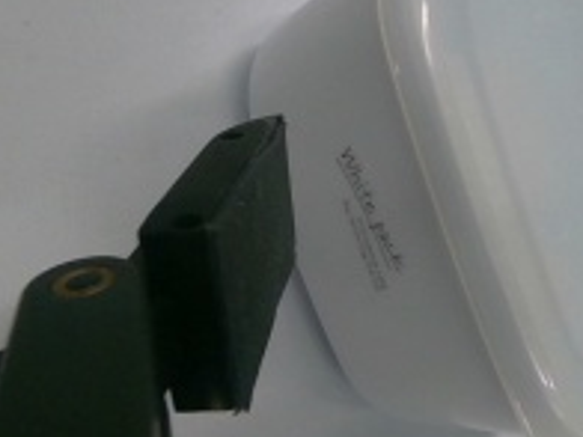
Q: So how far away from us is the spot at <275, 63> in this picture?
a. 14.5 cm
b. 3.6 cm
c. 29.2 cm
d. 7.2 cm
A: a.
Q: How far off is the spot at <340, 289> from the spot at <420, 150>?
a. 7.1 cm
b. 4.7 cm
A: b.
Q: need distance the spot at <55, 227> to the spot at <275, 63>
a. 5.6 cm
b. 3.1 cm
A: a.
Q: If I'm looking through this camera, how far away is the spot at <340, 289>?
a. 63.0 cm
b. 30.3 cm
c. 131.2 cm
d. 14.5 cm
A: d.
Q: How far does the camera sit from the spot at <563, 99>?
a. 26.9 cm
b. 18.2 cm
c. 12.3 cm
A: c.
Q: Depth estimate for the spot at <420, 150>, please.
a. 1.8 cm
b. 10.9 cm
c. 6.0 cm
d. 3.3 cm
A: b.
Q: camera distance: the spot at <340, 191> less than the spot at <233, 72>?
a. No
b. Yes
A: b.
